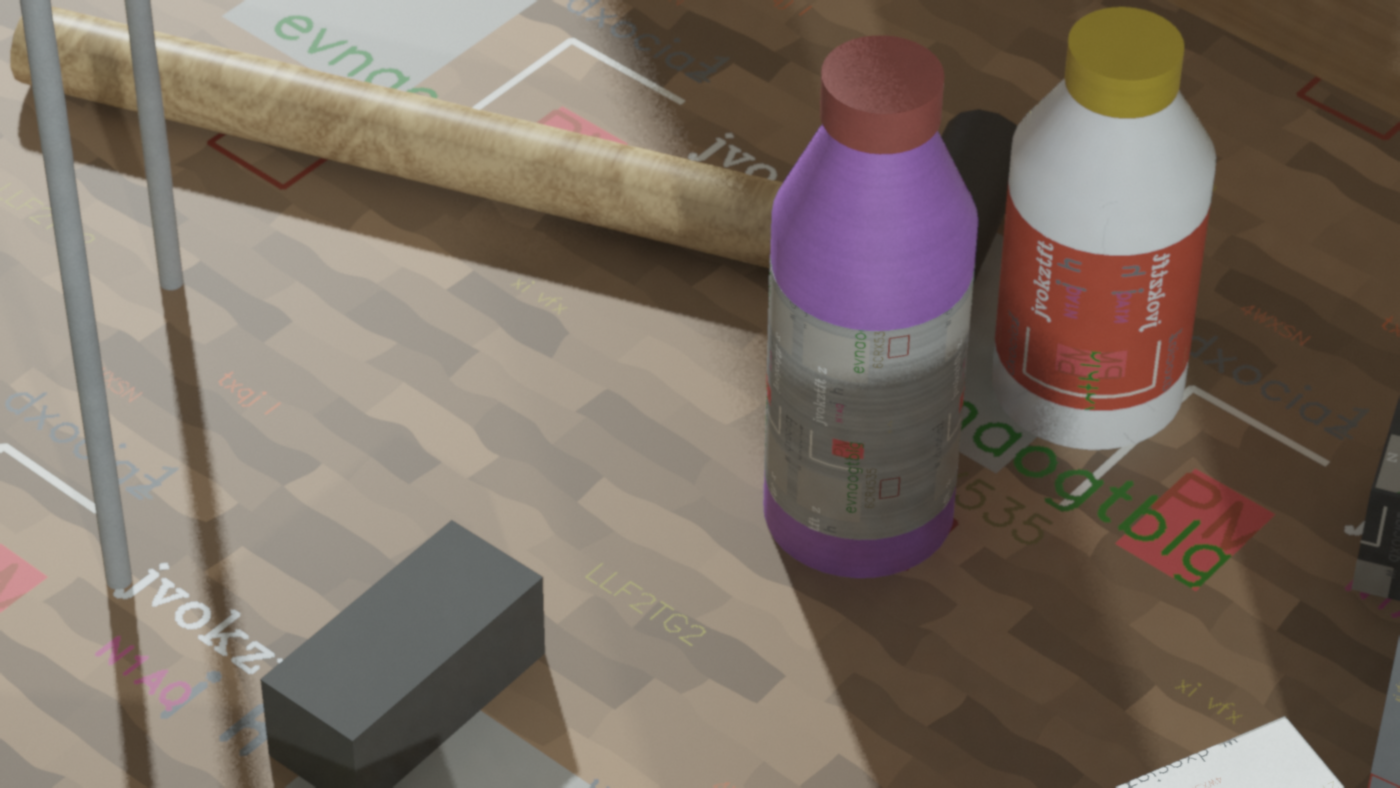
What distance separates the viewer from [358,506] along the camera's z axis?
1027 mm

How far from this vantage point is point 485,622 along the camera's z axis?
95.7 centimetres

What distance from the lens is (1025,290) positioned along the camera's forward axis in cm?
101.8

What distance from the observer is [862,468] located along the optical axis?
98.0 centimetres

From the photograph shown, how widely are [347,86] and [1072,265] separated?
239mm

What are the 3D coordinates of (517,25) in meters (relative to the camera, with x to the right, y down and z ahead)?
(-0.057, -0.115, 1.175)

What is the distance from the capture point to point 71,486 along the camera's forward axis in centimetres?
103.1

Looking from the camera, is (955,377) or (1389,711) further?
(955,377)

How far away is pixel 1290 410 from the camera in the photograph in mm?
1057

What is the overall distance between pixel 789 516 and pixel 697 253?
0.403 feet

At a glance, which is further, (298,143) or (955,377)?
(298,143)

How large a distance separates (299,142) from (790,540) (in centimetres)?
21.1

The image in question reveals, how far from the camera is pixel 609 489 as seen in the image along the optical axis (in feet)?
3.39

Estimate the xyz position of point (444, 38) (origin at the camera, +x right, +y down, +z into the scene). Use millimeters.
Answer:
(-79, -110, 1170)

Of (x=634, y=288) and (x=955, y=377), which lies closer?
(x=955, y=377)

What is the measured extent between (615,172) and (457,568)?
0.17 metres

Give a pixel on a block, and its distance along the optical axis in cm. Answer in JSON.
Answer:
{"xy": [405, 664], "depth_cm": 94.7}

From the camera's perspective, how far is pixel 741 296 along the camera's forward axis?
108.8cm
